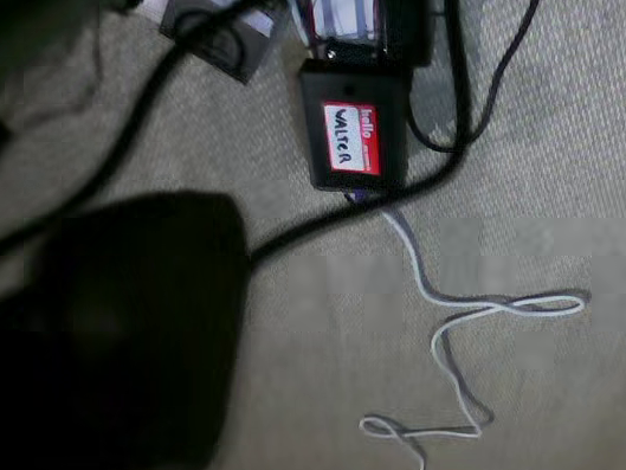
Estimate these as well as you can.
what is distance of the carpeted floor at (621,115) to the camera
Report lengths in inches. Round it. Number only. 25
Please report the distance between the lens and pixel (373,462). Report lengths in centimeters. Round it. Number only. 117
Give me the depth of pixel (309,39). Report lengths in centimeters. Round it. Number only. 63
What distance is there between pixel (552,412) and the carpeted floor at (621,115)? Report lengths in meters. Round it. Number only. 0.53
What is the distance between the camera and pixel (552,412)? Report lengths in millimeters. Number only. 970
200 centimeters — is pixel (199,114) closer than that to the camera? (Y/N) Y.
